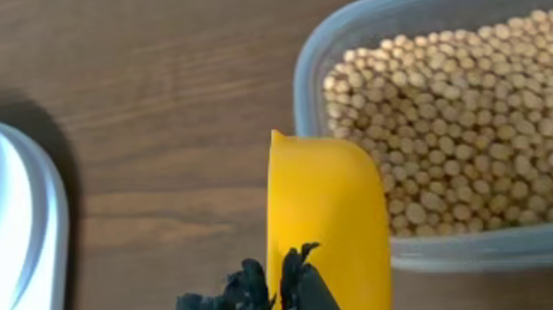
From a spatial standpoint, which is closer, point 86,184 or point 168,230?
point 168,230

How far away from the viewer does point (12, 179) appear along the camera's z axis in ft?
0.973

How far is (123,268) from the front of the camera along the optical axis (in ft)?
1.005

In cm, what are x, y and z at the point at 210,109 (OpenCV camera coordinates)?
(-3.9, -2.7, 32.7)

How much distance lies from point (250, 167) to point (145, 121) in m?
0.075

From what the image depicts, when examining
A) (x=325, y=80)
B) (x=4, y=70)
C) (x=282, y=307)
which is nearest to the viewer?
(x=282, y=307)

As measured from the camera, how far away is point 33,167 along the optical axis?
1.000ft

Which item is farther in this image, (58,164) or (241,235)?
(58,164)

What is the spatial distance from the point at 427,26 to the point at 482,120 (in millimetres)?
50

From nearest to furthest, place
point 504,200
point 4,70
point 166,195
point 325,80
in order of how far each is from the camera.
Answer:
point 504,200, point 325,80, point 166,195, point 4,70

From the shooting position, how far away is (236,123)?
0.320 m

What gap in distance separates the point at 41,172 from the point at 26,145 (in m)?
0.021

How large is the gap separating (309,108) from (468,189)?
0.071 m

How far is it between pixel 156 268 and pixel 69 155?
95 millimetres

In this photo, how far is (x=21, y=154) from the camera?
30.5cm

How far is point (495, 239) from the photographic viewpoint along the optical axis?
19.8 cm

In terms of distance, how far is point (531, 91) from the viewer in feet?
0.762

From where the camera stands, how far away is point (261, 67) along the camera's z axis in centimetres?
32.8

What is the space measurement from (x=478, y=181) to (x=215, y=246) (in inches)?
5.55

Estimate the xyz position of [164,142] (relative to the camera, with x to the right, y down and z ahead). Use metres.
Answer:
(-0.066, -0.008, 0.326)

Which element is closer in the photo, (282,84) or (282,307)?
(282,307)

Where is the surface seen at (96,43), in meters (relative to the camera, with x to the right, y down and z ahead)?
(-0.121, -0.075, 0.364)

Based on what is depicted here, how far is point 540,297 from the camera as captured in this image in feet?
0.839
